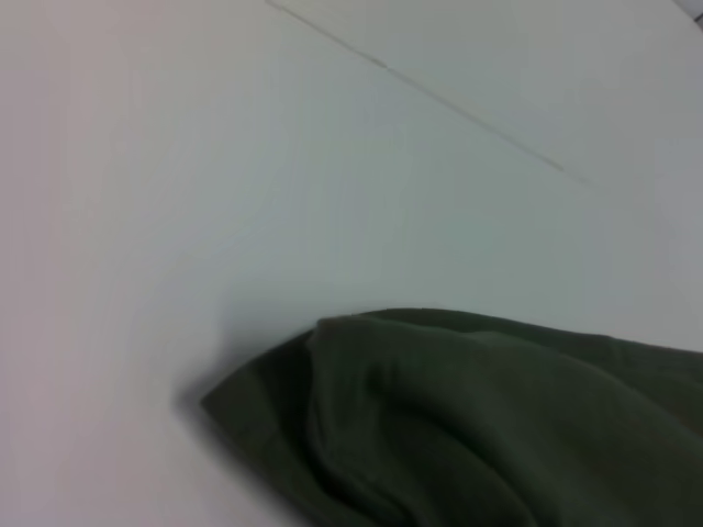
[INFO] the shirt @ (482, 428) depth (inches): 9.2
[INFO] depth at the point at (558, 455) (inches): 10.4
[INFO] the point at (420, 474) observed depth (inches): 8.4
[INFO] distance from the shirt @ (482, 428) to the point at (558, 455) (inches): 1.9
[INFO] more distant of the point at (578, 230) / the point at (479, 29): point at (479, 29)
[INFO] Distance (the point at (420, 474), the point at (578, 230)) (inches): 9.2
[INFO] real distance the point at (446, 58) to the point at (309, 460) (inches): 11.3
